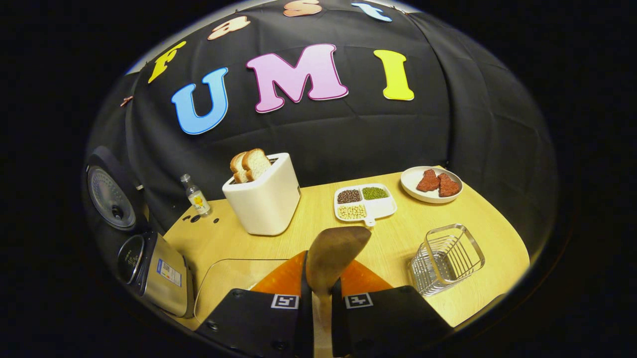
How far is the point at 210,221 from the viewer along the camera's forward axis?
50.3 centimetres

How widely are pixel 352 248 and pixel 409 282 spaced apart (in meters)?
0.235

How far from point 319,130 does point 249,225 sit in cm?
47.1

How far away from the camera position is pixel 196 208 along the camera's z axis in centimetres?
49.7

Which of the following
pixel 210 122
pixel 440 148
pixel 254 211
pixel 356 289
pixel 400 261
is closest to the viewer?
pixel 356 289

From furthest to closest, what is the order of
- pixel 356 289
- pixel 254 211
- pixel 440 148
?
1. pixel 440 148
2. pixel 254 211
3. pixel 356 289

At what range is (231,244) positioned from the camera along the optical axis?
38.1 cm

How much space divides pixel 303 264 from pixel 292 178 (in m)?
0.380

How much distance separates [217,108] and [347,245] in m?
0.754

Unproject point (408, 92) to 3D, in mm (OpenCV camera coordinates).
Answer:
(422, -485, 548)

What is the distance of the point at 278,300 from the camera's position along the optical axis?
5.9cm

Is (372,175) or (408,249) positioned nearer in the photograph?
(408,249)

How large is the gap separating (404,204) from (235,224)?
0.532 m

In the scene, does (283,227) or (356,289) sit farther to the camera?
(283,227)

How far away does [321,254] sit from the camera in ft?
0.263

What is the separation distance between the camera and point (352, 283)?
8.5cm

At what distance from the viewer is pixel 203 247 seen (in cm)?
37.1

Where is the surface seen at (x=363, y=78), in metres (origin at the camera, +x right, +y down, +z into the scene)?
(0.183, -0.500, 0.515)

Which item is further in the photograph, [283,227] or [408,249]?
[283,227]

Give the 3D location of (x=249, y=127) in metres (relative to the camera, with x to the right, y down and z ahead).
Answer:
(-0.289, -0.260, 0.577)

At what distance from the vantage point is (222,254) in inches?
13.55

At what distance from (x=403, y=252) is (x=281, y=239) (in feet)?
0.959

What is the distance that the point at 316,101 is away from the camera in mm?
554
